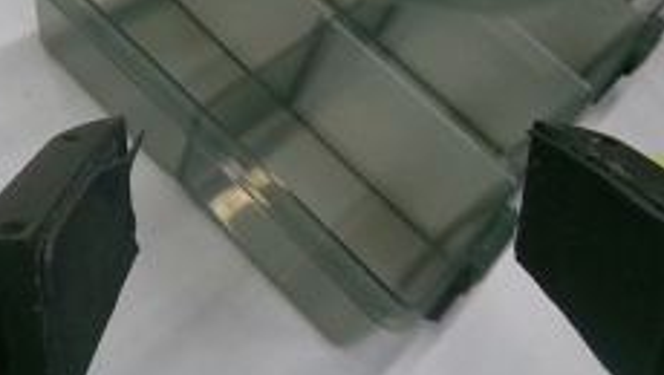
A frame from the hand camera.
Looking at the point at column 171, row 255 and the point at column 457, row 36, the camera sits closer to the point at column 171, row 255.
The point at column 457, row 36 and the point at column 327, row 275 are 3.8 inches apart.
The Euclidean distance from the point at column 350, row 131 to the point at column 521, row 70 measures 2.2 inches.
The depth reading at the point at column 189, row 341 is 6.1 inches.
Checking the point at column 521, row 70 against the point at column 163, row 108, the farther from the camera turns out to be the point at column 521, row 70.
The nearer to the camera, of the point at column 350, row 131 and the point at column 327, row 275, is the point at column 327, row 275.
